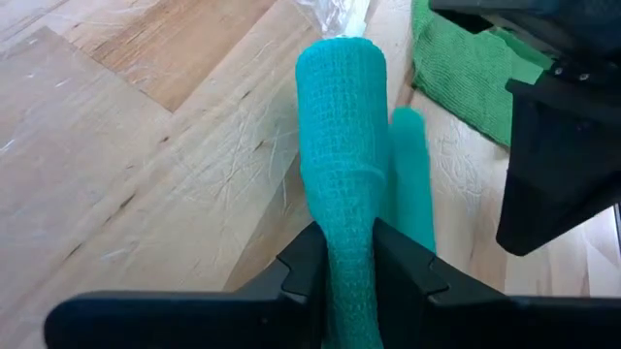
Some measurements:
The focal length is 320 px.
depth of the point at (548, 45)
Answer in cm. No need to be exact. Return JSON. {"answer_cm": 10}
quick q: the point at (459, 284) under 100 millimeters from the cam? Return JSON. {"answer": true}
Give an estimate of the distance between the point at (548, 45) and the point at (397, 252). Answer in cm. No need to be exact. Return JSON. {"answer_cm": 9}
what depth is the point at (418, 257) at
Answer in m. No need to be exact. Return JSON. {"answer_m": 0.07}
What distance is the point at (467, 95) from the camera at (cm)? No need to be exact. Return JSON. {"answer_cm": 20}
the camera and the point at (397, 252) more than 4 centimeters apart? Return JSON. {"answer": true}
